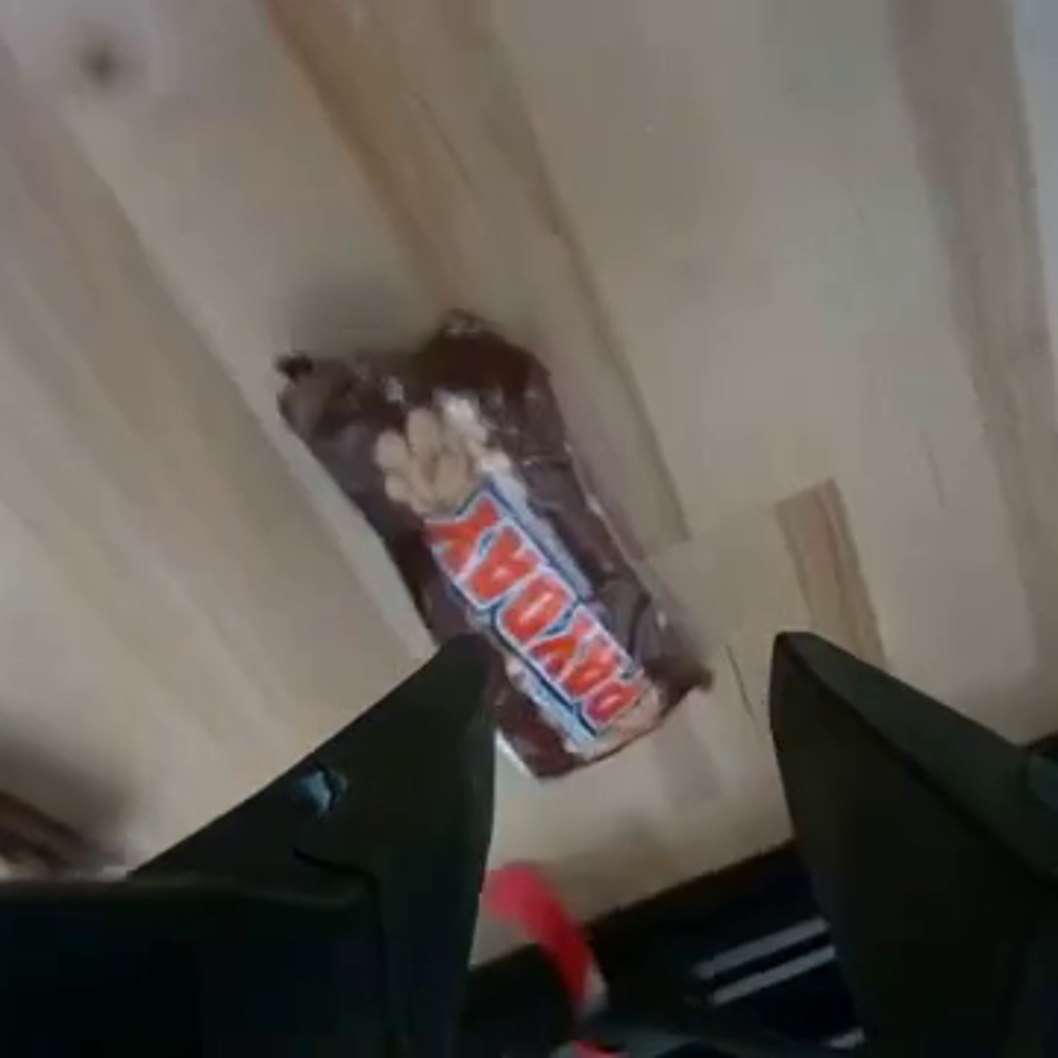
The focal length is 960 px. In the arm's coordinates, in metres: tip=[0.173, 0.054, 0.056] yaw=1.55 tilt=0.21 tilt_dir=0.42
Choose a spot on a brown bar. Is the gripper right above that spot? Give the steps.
Brown bar: at (509, 577)
Where the gripper would land: (597, 433)
Gap right in the picture ≈ -0.017 m
Gap up in the picture ≈ -0.013 m
Picture right, in the arm's axes = (cos(yaw), sin(yaw)) = (cos(1.55), sin(1.55)) = (0.021, 1.000)
Picture up, in the arm's axes = (-sin(yaw), cos(yaw)) = (-1.000, 0.021)
Move = gap right × picture right + gap up × picture up = -0.017 × (0.021, 1.000) + (-0.013) × (-1.000, 0.021) = (0.013, -0.017) m
New position = tip + move = (0.173, 0.054) + (0.013, -0.017) = (0.186, 0.037) m
Distance to move = √(0.013² + (-0.017)²) = 0.021 m
Lined up (within 0.02 m)? 0.021 ≥ 0.02, so no
